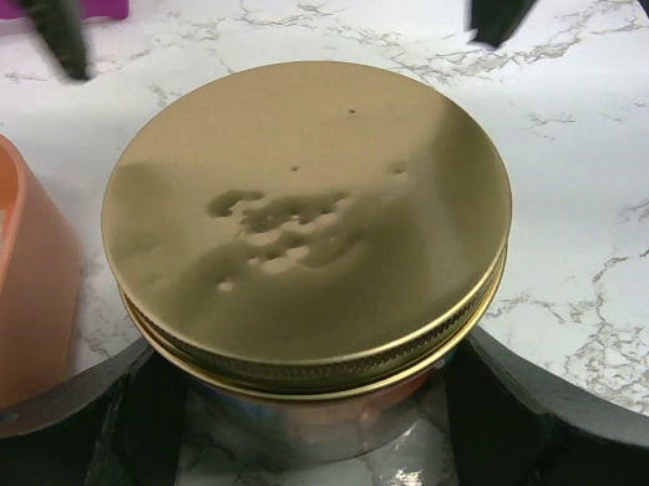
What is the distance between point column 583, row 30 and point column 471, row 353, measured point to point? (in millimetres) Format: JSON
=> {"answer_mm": 207}
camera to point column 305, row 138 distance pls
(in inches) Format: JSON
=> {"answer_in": 4.2}
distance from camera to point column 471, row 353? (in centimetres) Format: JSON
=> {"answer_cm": 11.4}
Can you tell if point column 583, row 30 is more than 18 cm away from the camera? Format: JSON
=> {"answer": true}
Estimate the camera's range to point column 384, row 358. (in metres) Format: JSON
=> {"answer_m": 0.079}
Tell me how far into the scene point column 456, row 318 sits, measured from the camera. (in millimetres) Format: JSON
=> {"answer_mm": 85}
